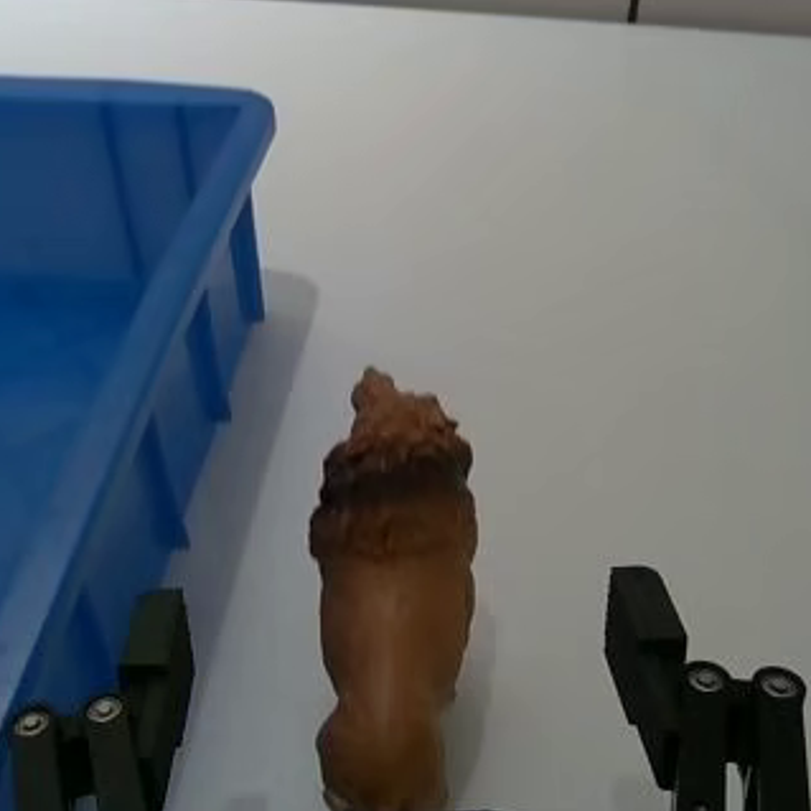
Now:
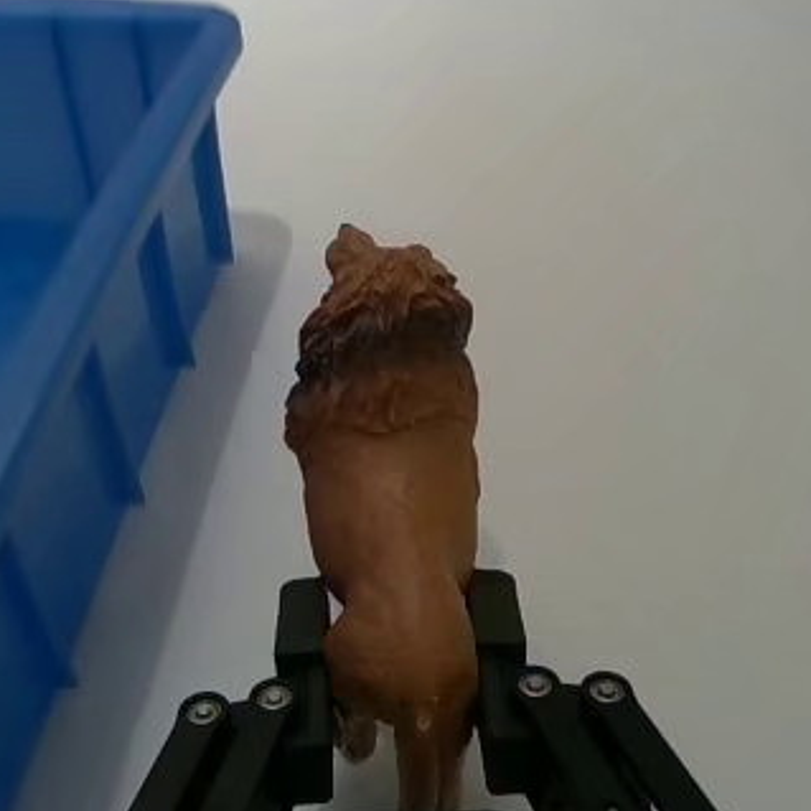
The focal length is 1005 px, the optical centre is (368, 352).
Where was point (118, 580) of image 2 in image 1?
hidden
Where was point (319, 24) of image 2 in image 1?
[340, 87]
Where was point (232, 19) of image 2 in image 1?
[266, 102]
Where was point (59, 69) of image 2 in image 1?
[108, 148]
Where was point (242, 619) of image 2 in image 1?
[277, 654]
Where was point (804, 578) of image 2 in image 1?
[782, 620]
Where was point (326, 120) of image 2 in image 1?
[348, 183]
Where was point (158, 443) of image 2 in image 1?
[199, 492]
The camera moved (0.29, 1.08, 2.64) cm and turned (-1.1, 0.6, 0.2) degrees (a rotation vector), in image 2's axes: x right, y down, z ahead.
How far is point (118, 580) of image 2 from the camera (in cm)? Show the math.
Same point in image 1: hidden, so can't triangulate
Estimated depth ~ 22.0 cm
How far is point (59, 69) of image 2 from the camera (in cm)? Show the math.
Same point in image 1: (108, 148)
Lens distortion: small
Without the rotation = (108, 148) rotated by (1.1, -0.6, -0.2) degrees = (95, 128)
Shift in y = 128 - 69 = 59 px
Pixels from centre = 128 - 352 = -224 px
Depth = (focal length * move down - pixels from centre * move ahead) / shift = (1005 * 1.08 - (-224) * 2.64) / 59 = (1085.4 - (-591.36)) / 59 = 1676.76 / 59 = 28.4 cm
